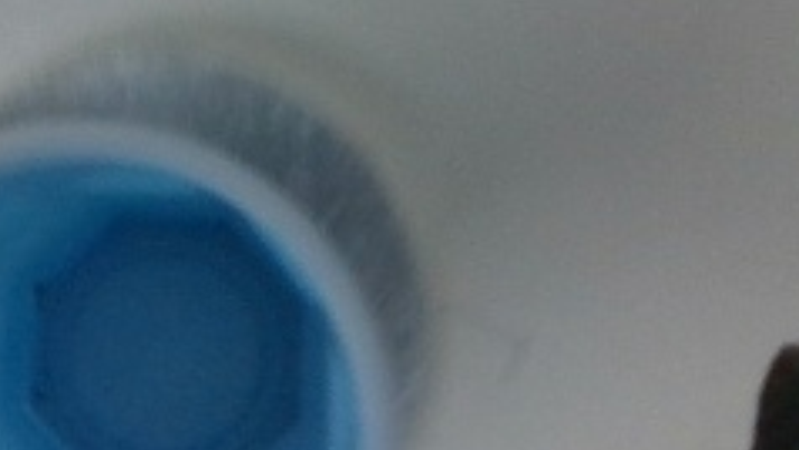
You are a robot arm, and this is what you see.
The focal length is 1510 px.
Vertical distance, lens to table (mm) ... 246
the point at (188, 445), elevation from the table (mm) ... 0
